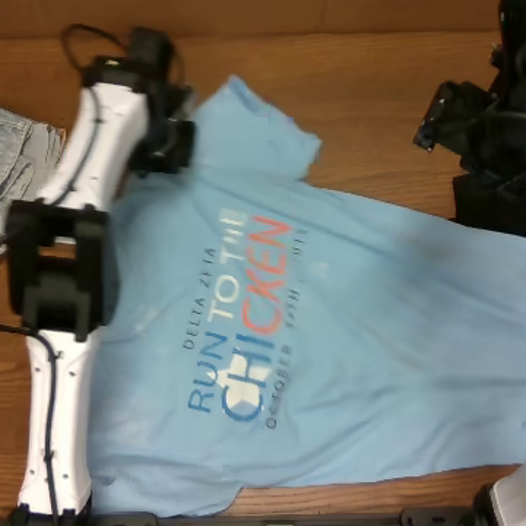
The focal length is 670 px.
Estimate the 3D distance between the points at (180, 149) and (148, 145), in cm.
5.8
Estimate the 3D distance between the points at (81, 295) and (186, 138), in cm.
34.9
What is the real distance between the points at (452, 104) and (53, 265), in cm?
40.7
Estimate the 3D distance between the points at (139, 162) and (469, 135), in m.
0.450
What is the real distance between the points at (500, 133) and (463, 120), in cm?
5.8
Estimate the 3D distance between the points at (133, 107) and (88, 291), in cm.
21.3
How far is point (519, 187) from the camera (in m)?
0.661
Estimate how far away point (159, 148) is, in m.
0.871
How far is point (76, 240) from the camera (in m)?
0.596
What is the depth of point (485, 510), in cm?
70.4
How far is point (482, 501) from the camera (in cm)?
71.3
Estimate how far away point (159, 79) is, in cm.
75.2
